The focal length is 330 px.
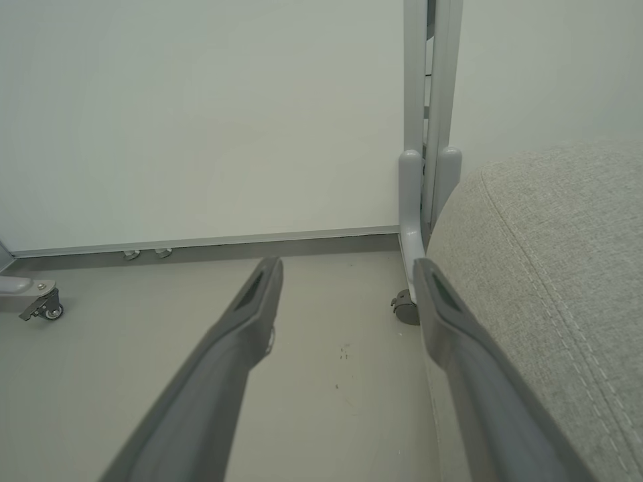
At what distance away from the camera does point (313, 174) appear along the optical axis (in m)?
0.619

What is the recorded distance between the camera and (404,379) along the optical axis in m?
0.486

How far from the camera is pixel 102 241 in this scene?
30.09 inches

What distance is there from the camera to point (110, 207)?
70.6 cm

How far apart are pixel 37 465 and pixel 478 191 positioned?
0.692 meters

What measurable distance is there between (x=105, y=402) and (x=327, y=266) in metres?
0.457

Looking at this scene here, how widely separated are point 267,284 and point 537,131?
60.8 cm

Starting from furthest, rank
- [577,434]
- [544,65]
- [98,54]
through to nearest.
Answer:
[98,54]
[544,65]
[577,434]

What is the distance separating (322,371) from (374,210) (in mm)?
317

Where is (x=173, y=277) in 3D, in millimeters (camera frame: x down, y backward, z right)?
(85, -769, -341)

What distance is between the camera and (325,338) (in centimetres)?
56.8

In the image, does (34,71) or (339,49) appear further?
(34,71)

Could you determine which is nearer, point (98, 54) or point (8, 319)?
point (98, 54)

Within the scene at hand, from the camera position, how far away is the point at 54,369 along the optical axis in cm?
60.7

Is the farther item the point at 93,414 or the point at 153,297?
the point at 153,297

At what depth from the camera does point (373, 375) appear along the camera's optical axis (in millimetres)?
501

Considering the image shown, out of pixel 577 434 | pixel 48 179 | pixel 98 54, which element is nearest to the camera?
pixel 577 434

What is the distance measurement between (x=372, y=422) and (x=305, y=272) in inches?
13.39

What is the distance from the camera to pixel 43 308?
26.86 inches

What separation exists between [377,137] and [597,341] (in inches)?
18.96

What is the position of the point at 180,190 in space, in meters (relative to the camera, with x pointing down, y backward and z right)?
(-0.101, -0.666, -0.281)

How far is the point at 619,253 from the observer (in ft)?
0.547

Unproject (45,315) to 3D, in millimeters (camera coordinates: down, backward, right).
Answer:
(157, -693, -578)
